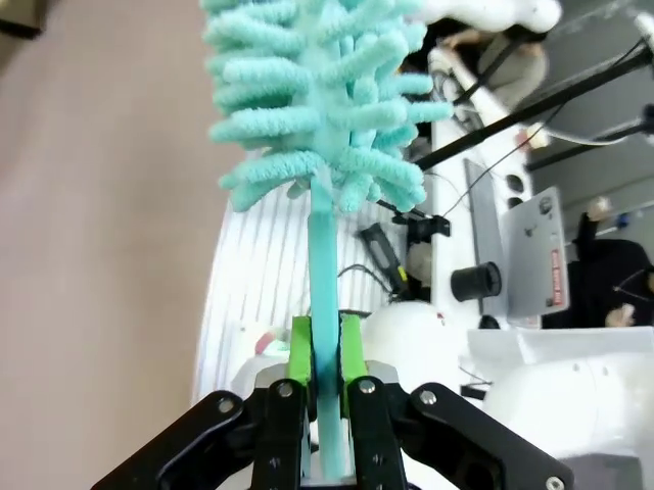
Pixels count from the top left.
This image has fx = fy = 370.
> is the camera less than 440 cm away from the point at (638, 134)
Yes.
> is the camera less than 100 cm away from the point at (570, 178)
No.
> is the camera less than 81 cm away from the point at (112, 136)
Yes.
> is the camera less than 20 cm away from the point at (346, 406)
Yes.
